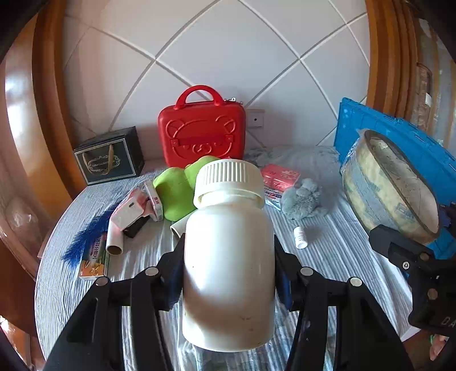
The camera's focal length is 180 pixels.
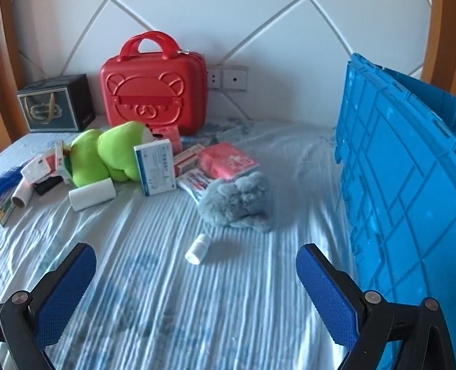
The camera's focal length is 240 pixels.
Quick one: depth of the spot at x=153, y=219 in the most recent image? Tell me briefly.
Somewhere near 45.9 cm.
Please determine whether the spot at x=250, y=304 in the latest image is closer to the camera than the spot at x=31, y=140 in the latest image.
yes
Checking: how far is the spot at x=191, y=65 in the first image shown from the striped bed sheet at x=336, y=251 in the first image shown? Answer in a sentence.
It's about 76.9 cm.
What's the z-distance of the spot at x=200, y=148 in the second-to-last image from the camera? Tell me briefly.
Roughly 57.6 cm.
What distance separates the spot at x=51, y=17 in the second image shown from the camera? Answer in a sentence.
It's roughly 53.5 cm from the lens.
